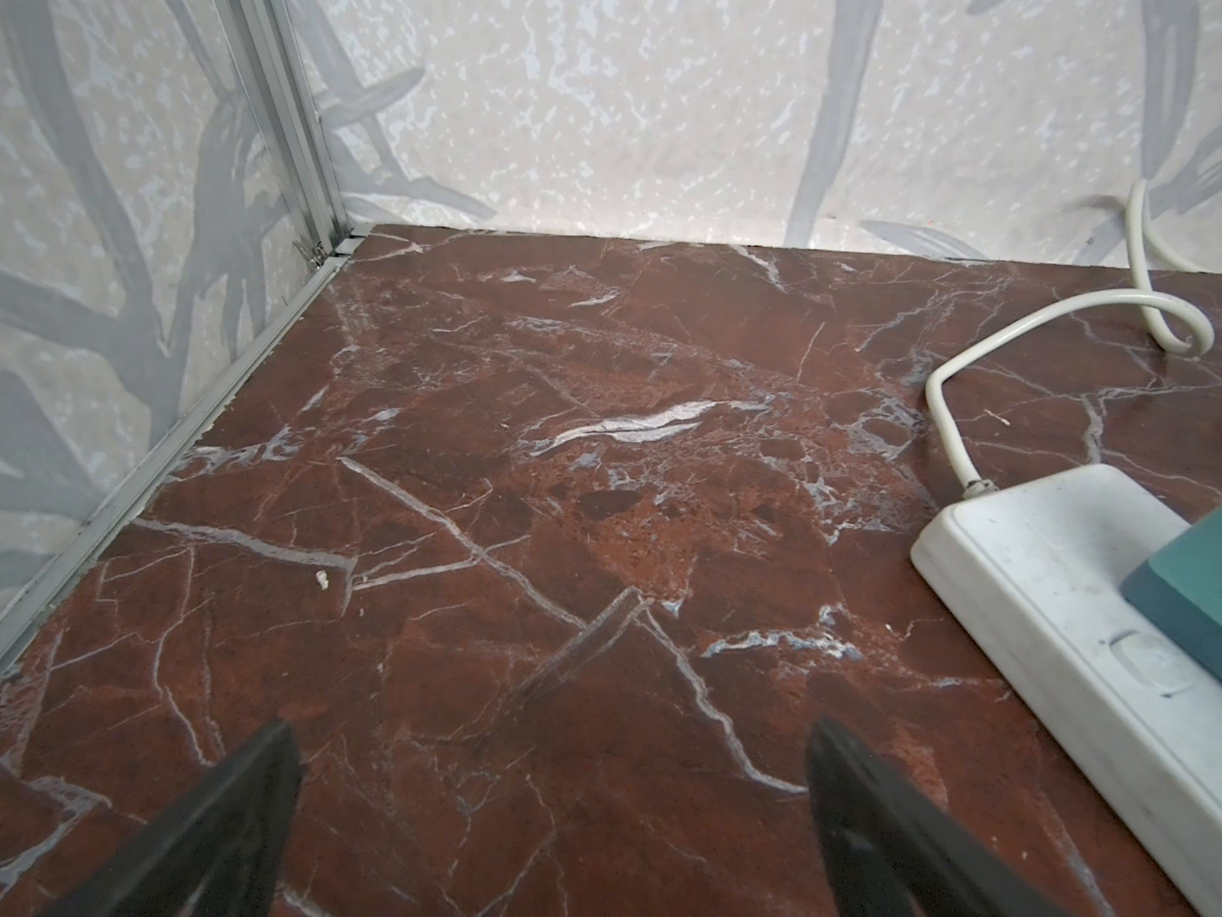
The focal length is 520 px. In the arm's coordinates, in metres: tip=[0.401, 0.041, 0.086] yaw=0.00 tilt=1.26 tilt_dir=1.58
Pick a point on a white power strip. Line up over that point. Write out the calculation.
White power strip: at (1026, 555)
Spot straight below the gripper: (557, 848)
Gap right in the image ≈ 0.162 m
Gap up in the image ≈ 0.069 m
Image right, in the arm's axes = (cos(yaw), sin(yaw)) = (cos(0.00), sin(0.00)) = (1.000, 0.000)
Image up, in the arm's axes = (-sin(yaw), cos(yaw)) = (0.000, 1.000)
Move = gap right · image right + gap up · image up = 0.162 · (1.000, 0.000) + 0.069 · (0.000, 1.000) = (0.162, 0.069) m
New position = tip + move = (0.401, 0.041) + (0.162, 0.069) = (0.563, 0.110) m
Distance to move = √(0.162² + 0.069²) = 0.176 m
Lined up already (within 0.02 m)? 0.176 ≥ 0.02, so no
